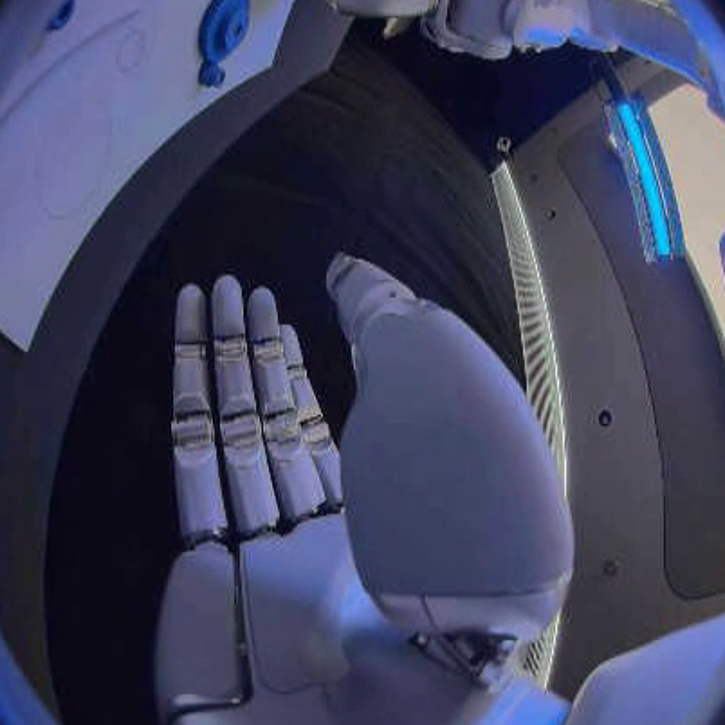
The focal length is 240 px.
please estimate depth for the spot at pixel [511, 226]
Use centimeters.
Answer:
Roughly 178.4 cm.
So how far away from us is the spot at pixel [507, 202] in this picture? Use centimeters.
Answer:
Roughly 191.1 cm.
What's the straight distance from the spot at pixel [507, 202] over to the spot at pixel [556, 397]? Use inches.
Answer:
Roughly 61.2 in.
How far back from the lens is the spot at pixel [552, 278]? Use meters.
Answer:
Roughly 1.466 m.
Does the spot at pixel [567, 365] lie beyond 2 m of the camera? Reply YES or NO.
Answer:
NO.
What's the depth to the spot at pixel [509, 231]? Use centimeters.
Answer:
Roughly 175.7 cm.
